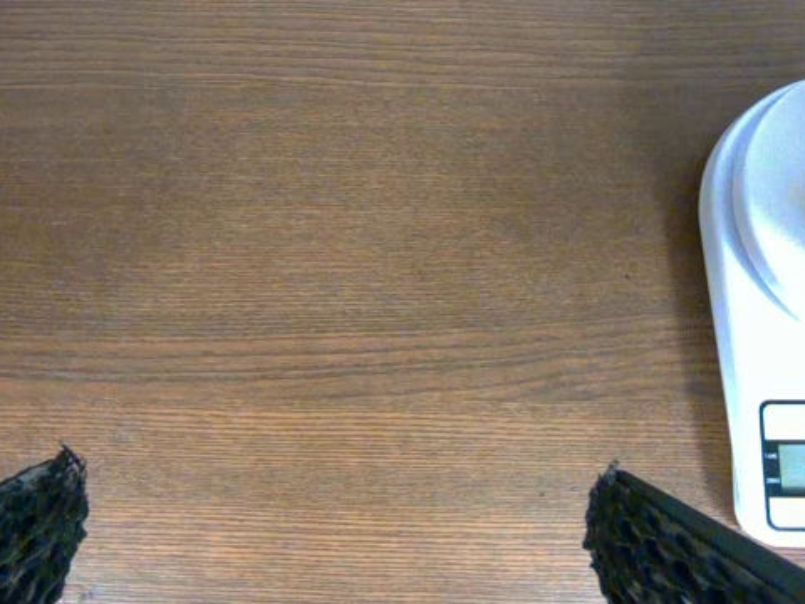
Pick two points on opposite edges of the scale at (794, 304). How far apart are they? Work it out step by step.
Real size ≈ 20.8 cm
Edge pixels: (790, 86), (790, 546)
Size in the image = 546 − 86 = 460 px
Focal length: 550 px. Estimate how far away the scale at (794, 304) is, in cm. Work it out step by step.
Depth = focal length × real size ÷ size in the image = 550 × 20.8 ÷ 460 = 24.9 cm
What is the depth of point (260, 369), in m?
0.267
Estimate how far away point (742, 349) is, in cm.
24.4
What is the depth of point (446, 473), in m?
0.254
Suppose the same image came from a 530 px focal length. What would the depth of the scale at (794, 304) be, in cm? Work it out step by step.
Depth = focal length × real size ÷ size in the image = 530 × 20.8 ÷ 460 = 24.0 cm
